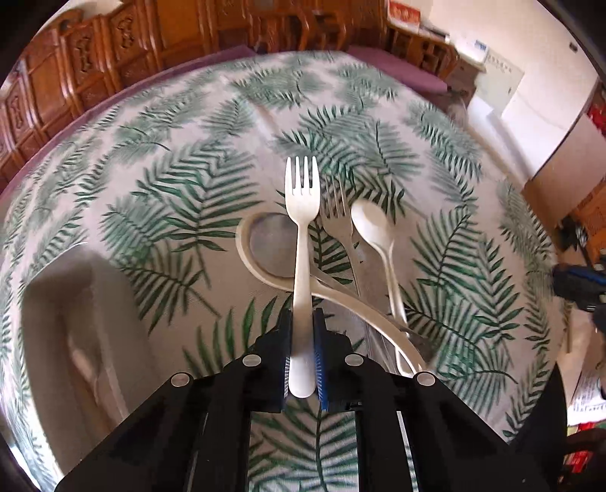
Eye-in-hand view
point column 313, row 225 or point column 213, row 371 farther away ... Point column 313, row 225.
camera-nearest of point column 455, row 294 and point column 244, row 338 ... Point column 244, row 338.
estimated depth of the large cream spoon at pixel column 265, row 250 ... 178 mm.
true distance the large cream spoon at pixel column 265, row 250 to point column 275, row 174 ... 82 mm.
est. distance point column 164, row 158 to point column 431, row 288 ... 306 mm.
